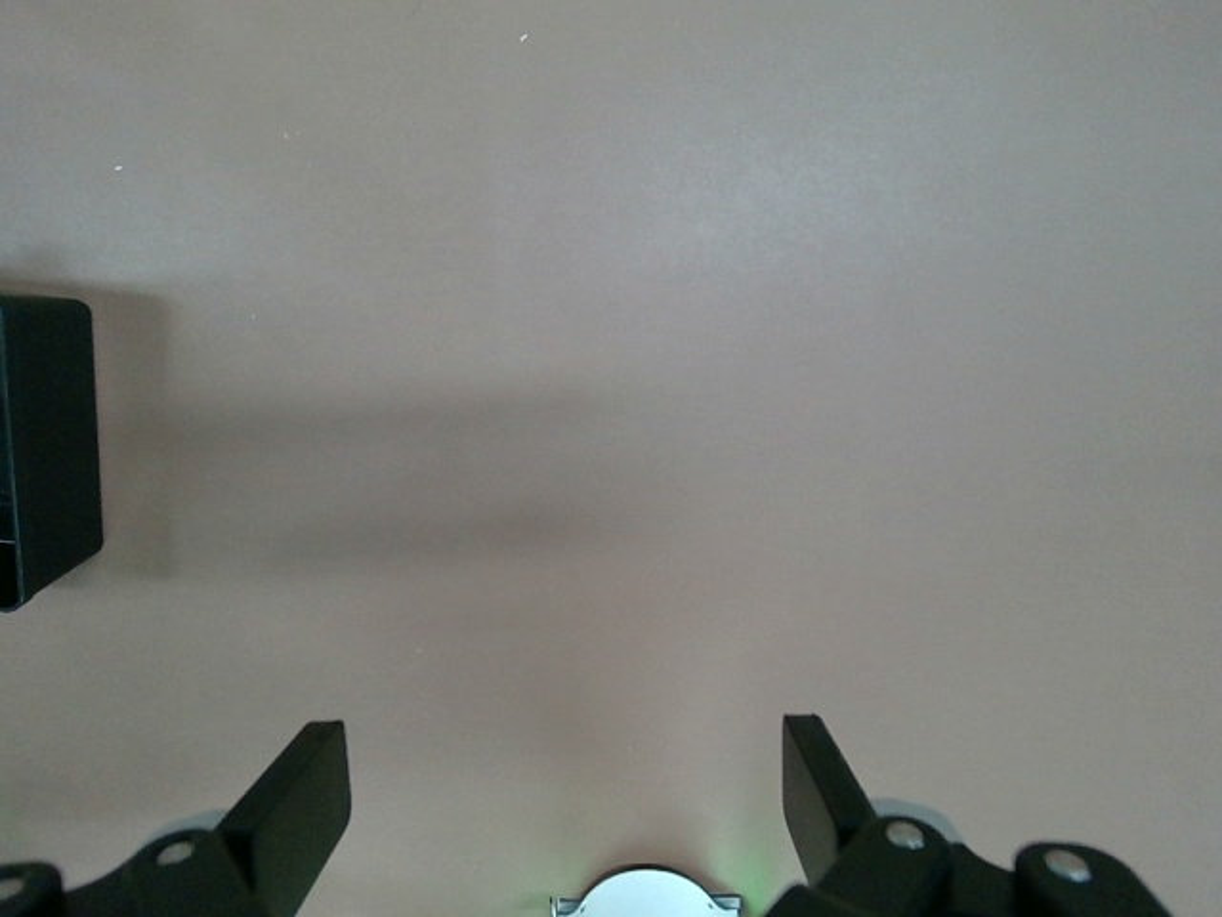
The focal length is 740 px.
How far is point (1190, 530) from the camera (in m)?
0.628
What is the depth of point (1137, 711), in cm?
67.0
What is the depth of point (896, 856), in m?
0.099
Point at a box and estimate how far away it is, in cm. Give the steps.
Location: (41, 449)
Edges: (51, 298), (51, 583)
Apparent size = 583 - 298 = 285 px
Real size ~ 22.4 cm
Depth = focal length * real size / apparent size = 740 * 22.4 / 285 = 58.2 cm
